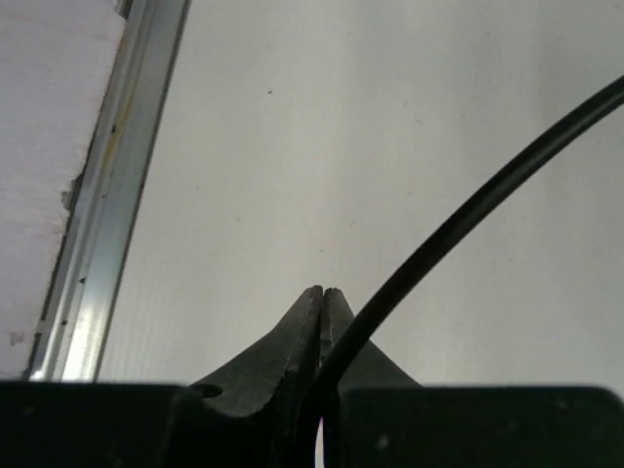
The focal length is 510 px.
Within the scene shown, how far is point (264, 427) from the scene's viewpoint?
44 millimetres

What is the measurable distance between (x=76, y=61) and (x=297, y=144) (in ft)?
0.577

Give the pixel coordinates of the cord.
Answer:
(537, 161)

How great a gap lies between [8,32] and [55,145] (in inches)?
3.83

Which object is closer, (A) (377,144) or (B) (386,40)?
(A) (377,144)

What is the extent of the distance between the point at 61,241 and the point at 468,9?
40.6 centimetres

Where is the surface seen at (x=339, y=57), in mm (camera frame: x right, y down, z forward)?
(24, -151, 433)

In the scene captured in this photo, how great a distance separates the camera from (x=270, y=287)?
1.208ft

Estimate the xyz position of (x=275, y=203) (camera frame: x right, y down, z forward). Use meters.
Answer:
(-0.027, -0.023, 0.387)

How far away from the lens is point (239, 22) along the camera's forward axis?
425 millimetres

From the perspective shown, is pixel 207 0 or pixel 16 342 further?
pixel 207 0

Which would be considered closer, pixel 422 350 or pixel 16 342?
pixel 16 342

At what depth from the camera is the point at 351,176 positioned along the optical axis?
40.4cm

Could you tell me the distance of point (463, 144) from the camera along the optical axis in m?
0.431

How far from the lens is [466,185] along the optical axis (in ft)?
1.381

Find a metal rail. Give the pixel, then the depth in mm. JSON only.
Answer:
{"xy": [126, 148], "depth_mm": 382}

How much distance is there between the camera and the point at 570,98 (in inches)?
18.41

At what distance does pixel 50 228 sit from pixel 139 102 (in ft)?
0.377

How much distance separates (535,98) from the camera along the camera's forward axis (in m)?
0.460
